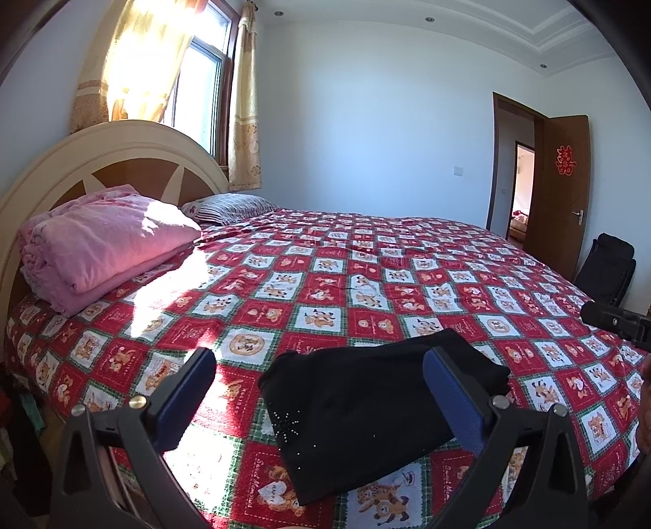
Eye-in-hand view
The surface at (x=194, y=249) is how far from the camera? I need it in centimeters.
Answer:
73.8 cm
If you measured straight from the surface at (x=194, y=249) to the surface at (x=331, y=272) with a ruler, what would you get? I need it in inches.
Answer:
18.1 in
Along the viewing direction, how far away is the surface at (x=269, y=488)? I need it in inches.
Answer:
6.8 in
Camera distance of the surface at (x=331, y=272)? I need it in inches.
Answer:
24.4 in
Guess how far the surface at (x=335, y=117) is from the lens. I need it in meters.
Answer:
2.058 m
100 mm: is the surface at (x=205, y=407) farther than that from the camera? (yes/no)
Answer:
Yes
